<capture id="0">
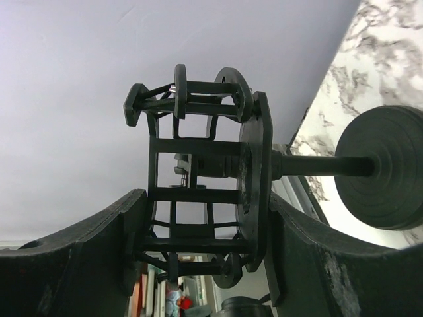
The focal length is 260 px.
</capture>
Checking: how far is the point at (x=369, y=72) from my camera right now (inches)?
10.1
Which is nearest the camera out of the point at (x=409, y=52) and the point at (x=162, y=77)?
point at (x=409, y=52)
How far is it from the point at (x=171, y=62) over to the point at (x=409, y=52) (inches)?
10.0
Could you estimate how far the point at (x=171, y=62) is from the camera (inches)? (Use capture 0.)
13.3
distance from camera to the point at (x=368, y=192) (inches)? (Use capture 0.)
9.2
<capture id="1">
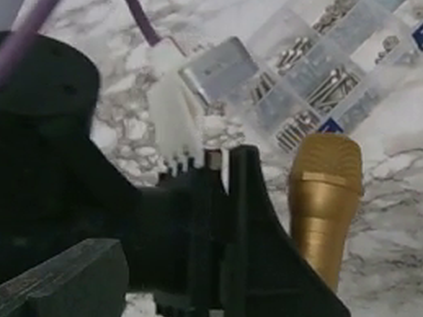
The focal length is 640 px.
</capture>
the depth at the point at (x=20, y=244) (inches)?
11.9
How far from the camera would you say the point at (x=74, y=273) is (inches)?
5.0
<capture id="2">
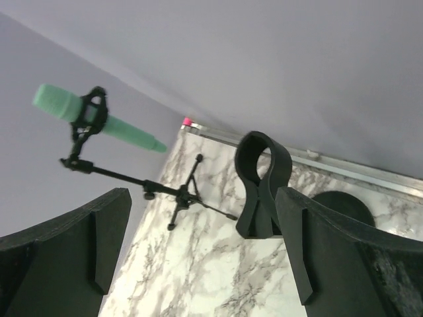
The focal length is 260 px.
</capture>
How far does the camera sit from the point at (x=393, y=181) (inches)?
14.6
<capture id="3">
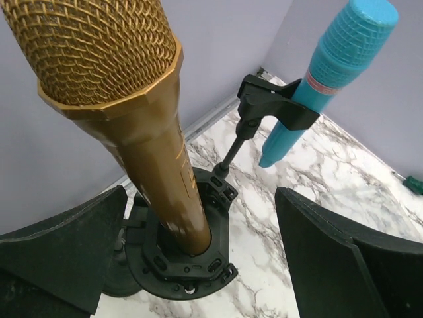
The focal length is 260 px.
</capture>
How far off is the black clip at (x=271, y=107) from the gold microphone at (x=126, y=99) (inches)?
7.9
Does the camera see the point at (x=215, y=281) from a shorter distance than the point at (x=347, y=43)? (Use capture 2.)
no
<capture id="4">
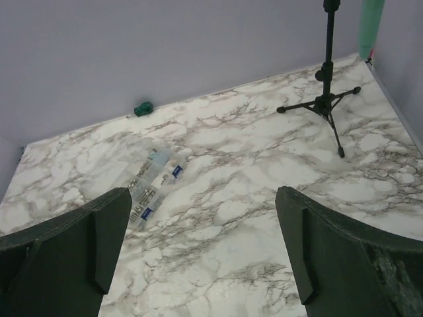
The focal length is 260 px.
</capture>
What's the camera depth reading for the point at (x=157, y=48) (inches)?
25.8
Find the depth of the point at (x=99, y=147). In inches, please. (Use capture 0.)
16.4
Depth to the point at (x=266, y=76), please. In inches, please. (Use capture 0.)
14.4
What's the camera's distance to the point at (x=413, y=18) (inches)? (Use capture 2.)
5.7
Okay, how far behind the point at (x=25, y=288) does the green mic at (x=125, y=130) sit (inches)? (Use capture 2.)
15.3
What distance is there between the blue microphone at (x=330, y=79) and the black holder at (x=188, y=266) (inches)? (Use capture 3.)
7.3
